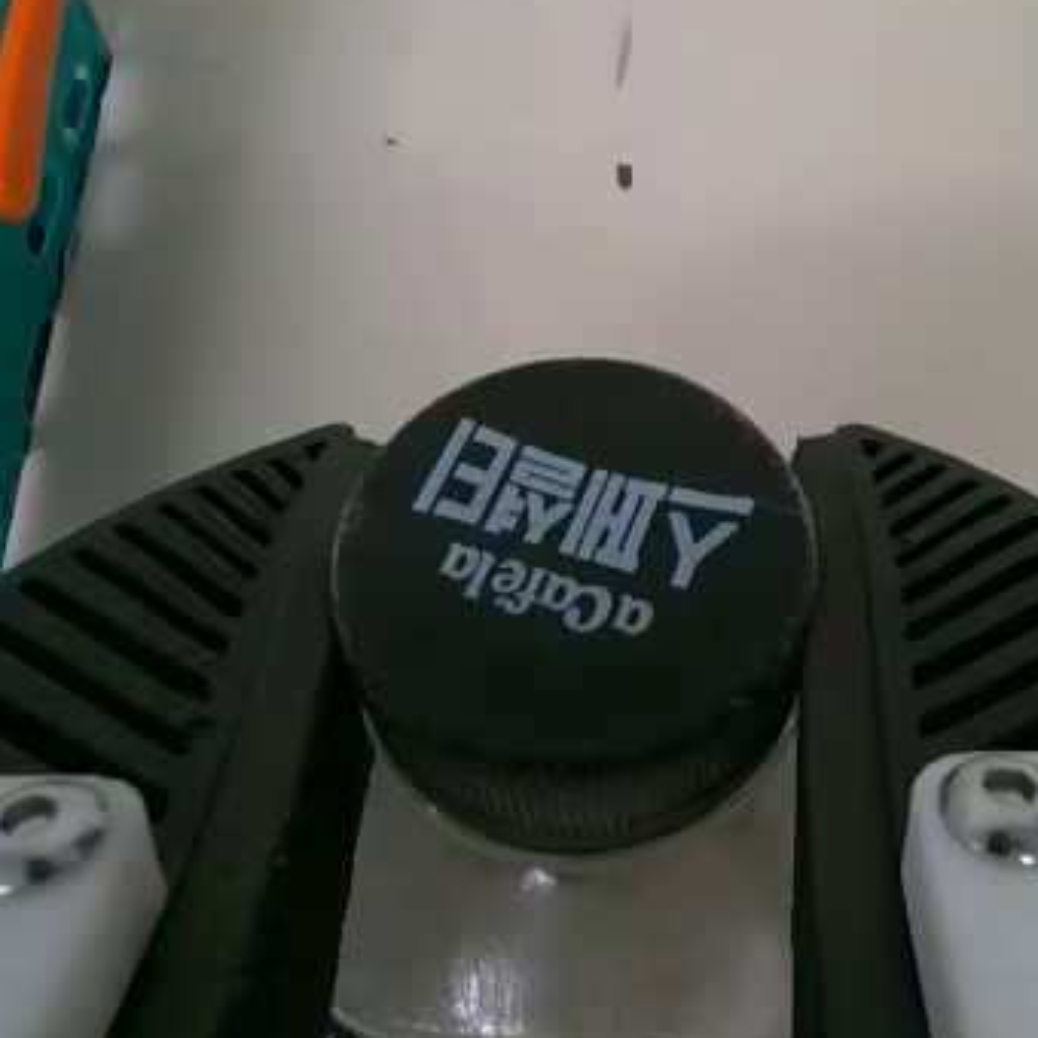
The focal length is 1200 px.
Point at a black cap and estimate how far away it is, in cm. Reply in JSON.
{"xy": [575, 557], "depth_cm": 9.6}
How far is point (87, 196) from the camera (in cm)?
28.5
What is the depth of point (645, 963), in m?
0.102
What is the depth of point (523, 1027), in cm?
10.1
